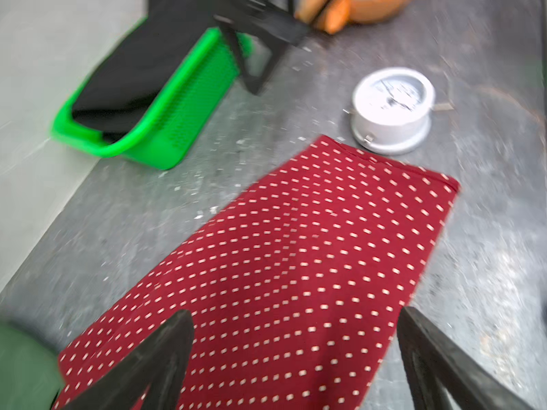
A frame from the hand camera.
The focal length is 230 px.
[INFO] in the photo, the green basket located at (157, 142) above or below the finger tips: above
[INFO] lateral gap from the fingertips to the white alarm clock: right by 117 mm
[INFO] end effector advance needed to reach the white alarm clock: 229 mm
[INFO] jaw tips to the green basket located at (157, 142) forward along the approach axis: 270 mm
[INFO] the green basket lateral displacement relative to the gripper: left by 201 mm
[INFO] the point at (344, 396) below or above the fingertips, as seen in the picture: below
